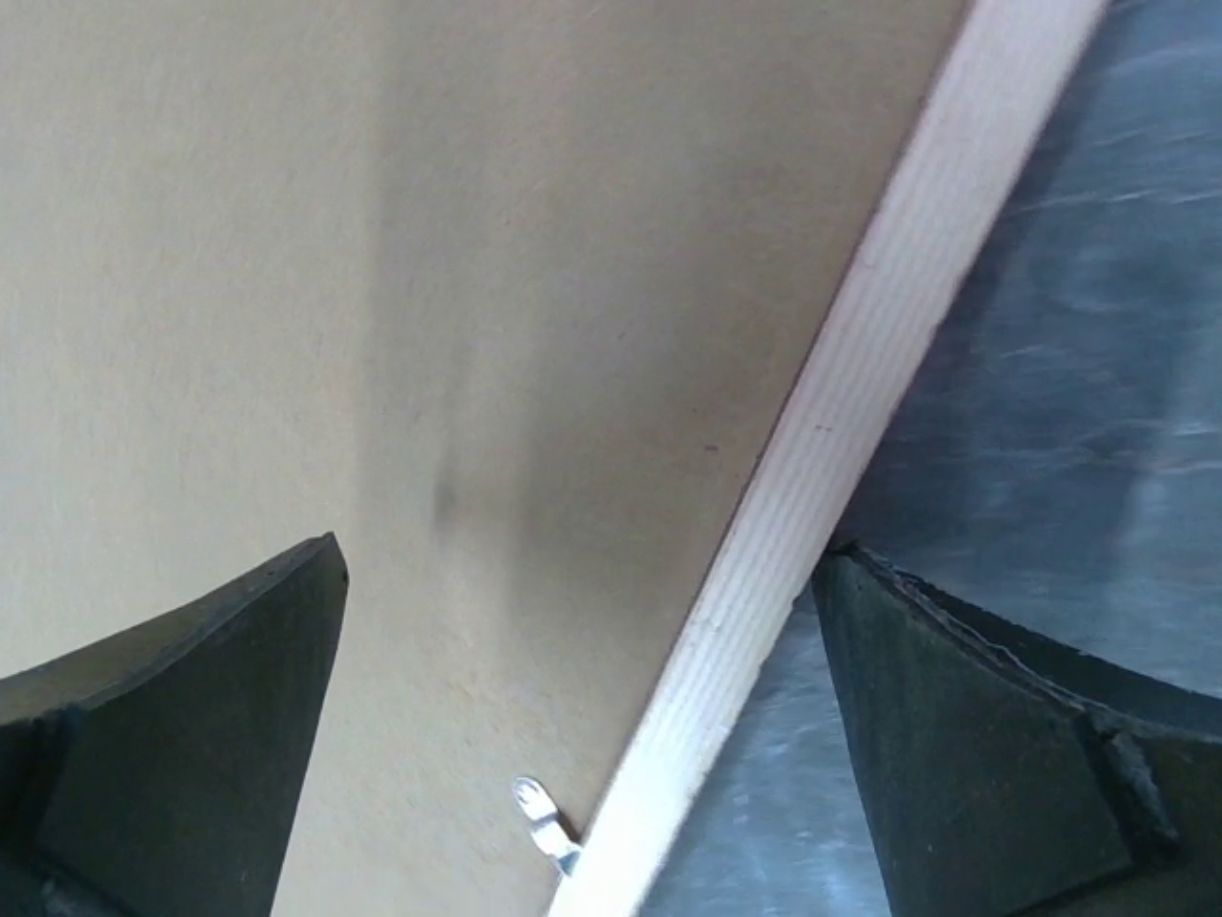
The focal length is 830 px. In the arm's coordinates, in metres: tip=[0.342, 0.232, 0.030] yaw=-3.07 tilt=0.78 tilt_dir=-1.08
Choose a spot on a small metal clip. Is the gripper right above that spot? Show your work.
Small metal clip: pixel (550, 835)
Going straight down, the gripper lands at: (606, 531)
Gap right in the picture ≈ -0.013 m
Gap up in the picture ≈ -0.073 m
Picture right, in the arm's axes = (cos(yaw), sin(yaw)) = (cos(-3.07), sin(-3.07)) = (-0.997, -0.072)
Picture up, in the arm's axes = (-sin(yaw), cos(yaw)) = (0.072, -0.997)
Move = gap right · picture right + gap up · picture up = -0.013 · (-0.997, -0.072) + (-0.073) · (0.072, -0.997) = (0.008, 0.074) m
New position = tip + move = (0.342, 0.232) + (0.008, 0.074) = (0.350, 0.306) m
Length of the move = √(0.008² + 0.074²) = 0.074 m
Lined up (within 0.02 m)? 0.074 ≥ 0.02, so no
